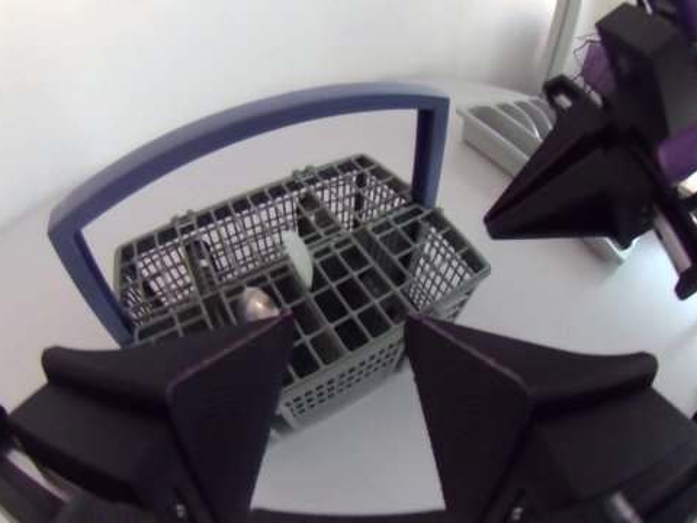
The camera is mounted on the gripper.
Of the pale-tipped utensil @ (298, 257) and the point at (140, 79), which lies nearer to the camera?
the pale-tipped utensil @ (298, 257)

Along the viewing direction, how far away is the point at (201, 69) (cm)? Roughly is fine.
45 cm

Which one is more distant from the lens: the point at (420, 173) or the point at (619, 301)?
the point at (619, 301)

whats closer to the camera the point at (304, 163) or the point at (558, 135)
the point at (558, 135)

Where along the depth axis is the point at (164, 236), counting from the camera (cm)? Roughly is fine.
21 cm

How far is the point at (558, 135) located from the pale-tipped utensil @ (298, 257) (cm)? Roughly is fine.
16 cm

